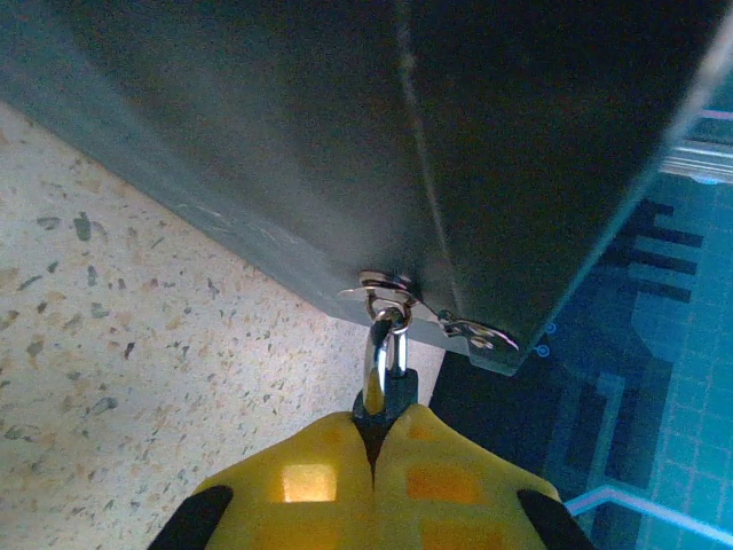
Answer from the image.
camera depth of the padlock at <384, 395> (inches)	3.7
how much farther point <702, 142> is than point <258, 249> (inches)	21.8
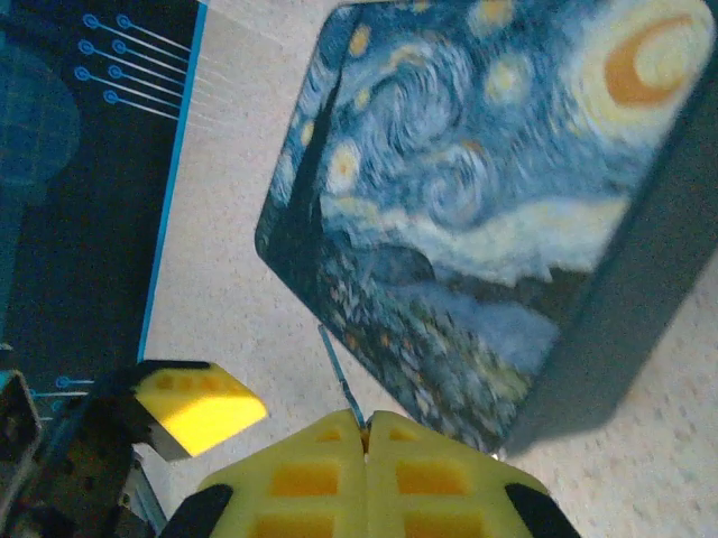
camera depth of the tin at <471, 224> (inches)	5.0
how much farther point <57, 380> is than point <141, 441> (inches)	16.3
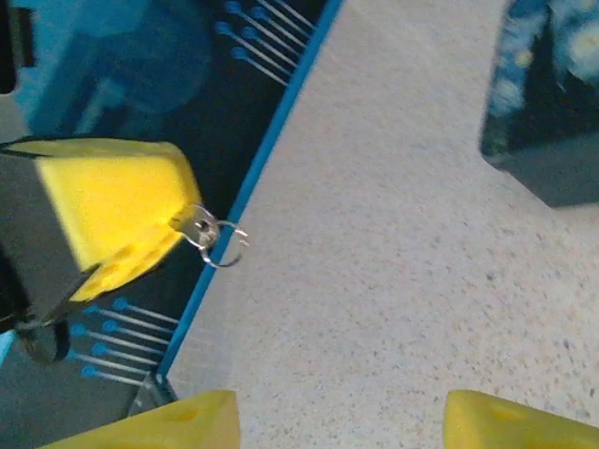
camera depth of point <522, 240> (inches)	12.3
how much farther point <522, 249> is than the key at <199, 229> (inches)	6.3
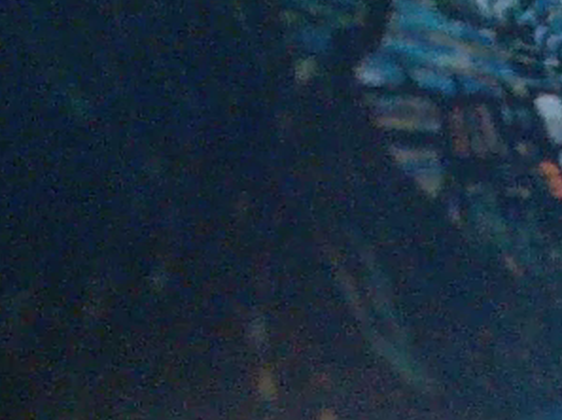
camera depth of point <424, 63> (inches)	2.5
